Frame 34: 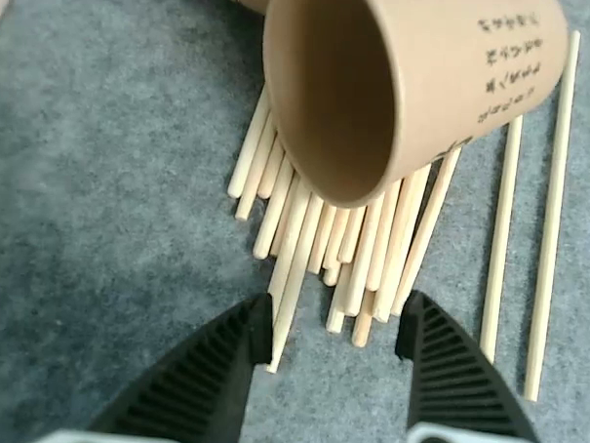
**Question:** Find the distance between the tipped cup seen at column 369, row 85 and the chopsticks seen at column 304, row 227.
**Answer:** 6.8 centimetres

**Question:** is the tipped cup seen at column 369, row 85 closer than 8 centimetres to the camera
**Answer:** No

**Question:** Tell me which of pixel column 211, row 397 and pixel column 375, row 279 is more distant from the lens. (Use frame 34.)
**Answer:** Pixel column 375, row 279

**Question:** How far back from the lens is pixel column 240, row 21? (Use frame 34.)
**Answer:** 19.9 centimetres

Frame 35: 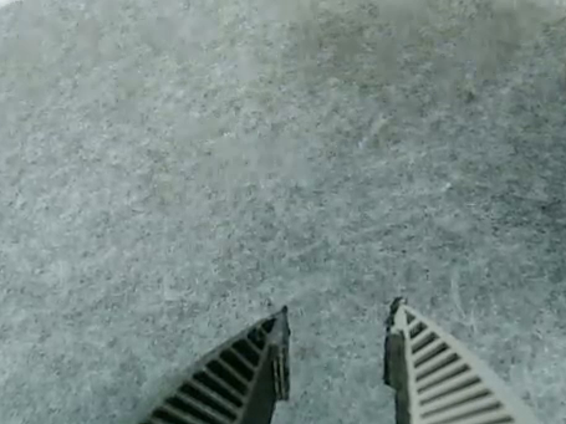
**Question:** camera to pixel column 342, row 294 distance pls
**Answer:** 20.4 centimetres

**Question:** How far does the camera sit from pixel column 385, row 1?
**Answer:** 29.5 centimetres

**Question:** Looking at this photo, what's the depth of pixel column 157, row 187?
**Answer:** 27.1 centimetres

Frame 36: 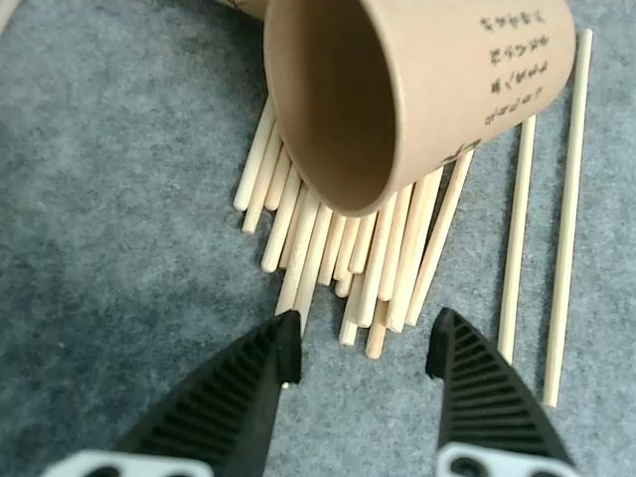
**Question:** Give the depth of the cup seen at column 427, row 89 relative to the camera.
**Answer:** 11.5 centimetres

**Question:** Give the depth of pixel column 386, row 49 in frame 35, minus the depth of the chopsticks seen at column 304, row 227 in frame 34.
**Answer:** 10.7 centimetres

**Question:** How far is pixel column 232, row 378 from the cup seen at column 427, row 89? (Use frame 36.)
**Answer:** 8.5 centimetres

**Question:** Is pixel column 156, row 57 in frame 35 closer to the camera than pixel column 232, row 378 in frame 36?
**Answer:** No

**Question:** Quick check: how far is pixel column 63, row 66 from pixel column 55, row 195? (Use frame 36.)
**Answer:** 5.4 centimetres

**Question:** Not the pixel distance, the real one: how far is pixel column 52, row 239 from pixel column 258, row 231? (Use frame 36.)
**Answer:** 6.9 centimetres

